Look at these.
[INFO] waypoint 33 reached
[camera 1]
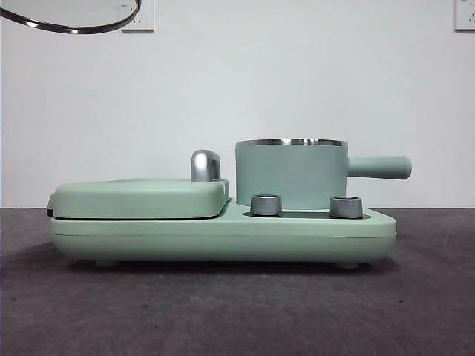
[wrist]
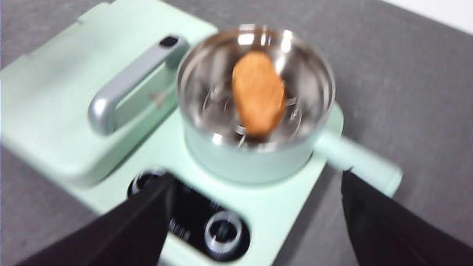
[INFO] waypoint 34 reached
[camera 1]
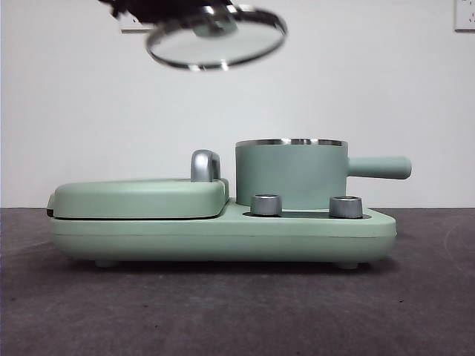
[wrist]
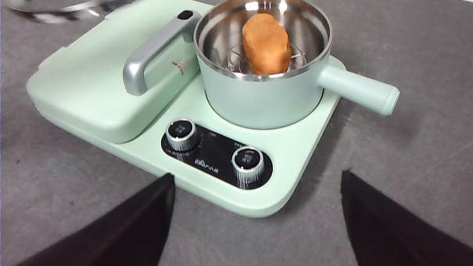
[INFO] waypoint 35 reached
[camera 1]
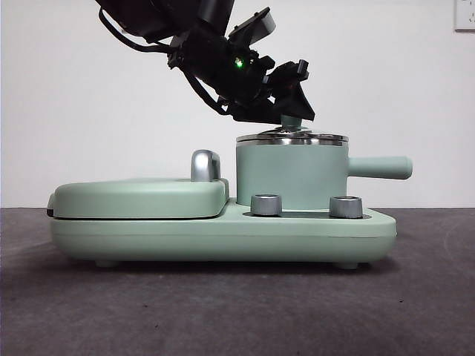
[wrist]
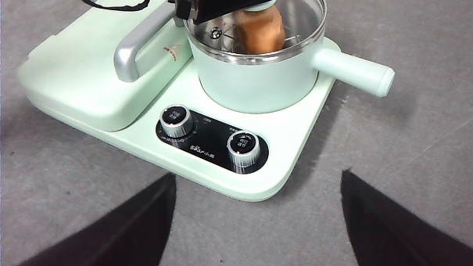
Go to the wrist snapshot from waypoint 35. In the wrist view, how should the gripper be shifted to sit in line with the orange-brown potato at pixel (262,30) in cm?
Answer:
The move is 0.6 centimetres to the right and 0.4 centimetres up.
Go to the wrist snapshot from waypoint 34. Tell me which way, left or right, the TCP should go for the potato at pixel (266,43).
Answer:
That's right.
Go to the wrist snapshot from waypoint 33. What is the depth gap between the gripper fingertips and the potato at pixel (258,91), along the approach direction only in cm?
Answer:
About 21.3 centimetres, forward only.
